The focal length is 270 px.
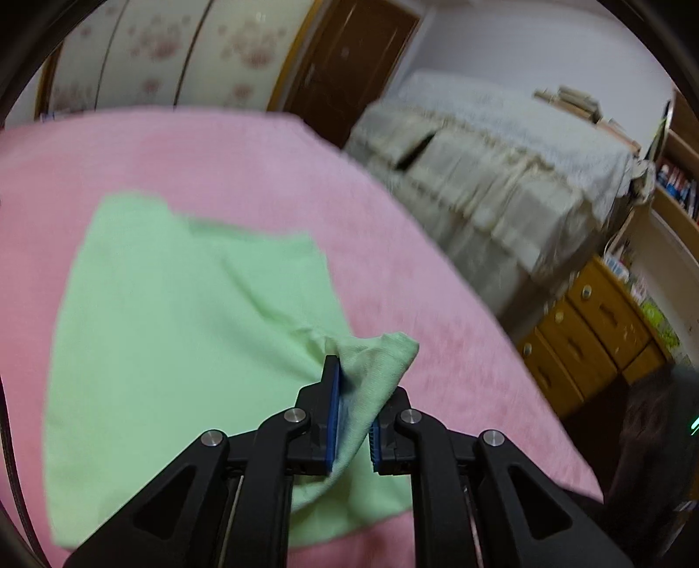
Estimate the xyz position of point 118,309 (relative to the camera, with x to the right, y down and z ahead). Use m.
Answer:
(-0.194, 0.011, 0.163)

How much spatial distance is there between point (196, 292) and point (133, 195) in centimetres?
23.8

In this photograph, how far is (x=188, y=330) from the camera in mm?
182

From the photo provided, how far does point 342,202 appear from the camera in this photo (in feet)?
1.480

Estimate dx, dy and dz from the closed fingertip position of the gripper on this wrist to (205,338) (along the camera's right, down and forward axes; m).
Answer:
(-0.109, -0.002, 0.053)

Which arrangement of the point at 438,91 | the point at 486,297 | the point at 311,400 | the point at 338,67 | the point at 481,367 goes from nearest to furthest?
the point at 311,400 < the point at 481,367 < the point at 486,297 < the point at 438,91 < the point at 338,67

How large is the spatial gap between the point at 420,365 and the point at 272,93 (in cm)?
205.1

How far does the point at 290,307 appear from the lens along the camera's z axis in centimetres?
23.3

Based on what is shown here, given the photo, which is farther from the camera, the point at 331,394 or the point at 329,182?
the point at 329,182

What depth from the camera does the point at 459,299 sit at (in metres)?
0.375

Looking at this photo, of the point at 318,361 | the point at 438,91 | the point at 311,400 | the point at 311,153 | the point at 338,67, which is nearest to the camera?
the point at 311,400

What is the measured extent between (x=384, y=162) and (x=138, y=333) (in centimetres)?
127.0

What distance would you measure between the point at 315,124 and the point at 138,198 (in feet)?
8.445

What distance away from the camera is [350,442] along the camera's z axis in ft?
0.279

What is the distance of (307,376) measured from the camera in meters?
0.186

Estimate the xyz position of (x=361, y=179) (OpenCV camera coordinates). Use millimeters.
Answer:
(32, -285, 615)

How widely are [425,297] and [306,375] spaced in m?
0.205

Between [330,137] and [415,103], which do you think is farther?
[330,137]

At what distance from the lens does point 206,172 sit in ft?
1.280

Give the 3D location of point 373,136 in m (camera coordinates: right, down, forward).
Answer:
(0.135, -0.870, 1.279)

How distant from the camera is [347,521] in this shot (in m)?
0.124

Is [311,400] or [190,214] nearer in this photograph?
[311,400]

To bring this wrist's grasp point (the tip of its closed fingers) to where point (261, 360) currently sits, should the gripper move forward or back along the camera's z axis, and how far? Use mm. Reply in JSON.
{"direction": "forward", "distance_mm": 59}

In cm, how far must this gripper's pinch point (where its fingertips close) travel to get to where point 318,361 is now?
7.0

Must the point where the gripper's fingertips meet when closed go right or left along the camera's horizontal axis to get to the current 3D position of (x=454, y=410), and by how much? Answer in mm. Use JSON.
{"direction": "right", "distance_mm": 97}

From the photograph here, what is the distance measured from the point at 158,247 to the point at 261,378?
181mm

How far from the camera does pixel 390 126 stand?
1197 millimetres
